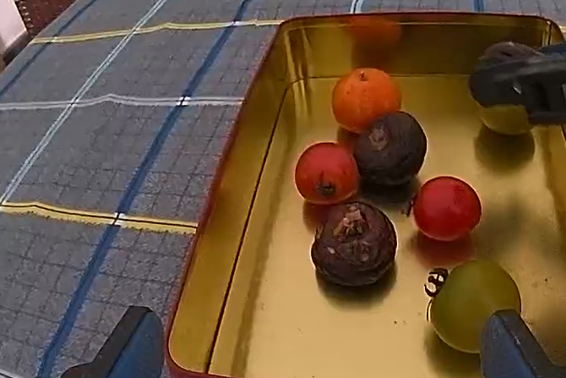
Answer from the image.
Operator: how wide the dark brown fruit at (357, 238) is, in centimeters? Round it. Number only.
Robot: 4
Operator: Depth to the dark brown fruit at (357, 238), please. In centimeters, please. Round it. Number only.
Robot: 22
